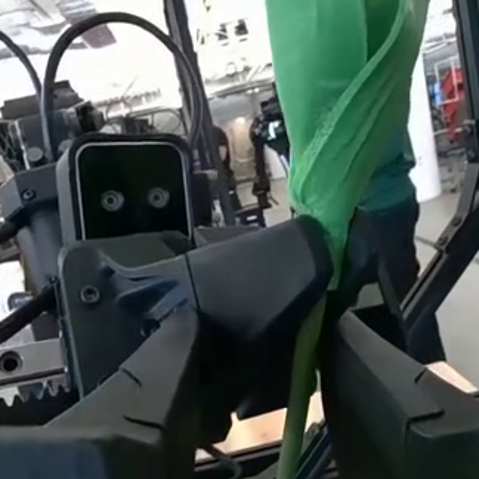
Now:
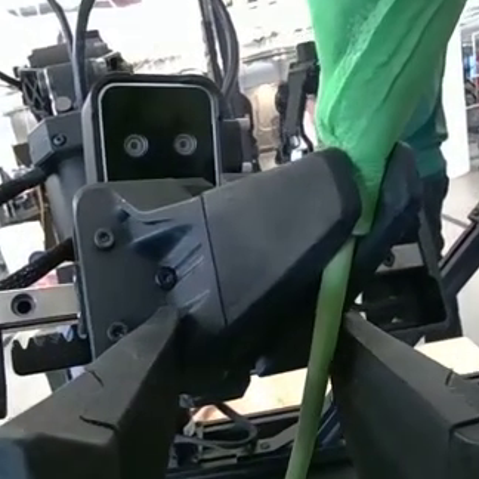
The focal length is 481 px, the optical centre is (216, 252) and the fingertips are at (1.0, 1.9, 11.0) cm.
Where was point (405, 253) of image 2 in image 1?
[369, 293]
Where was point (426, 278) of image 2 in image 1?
[390, 315]
